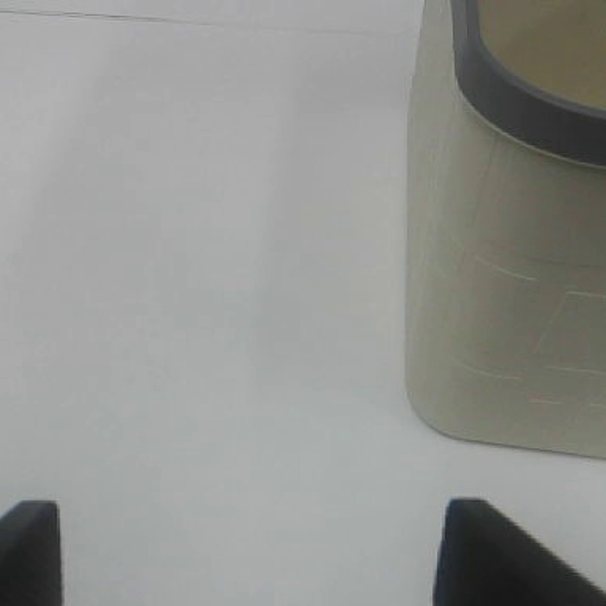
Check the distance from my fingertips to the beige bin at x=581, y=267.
246 mm
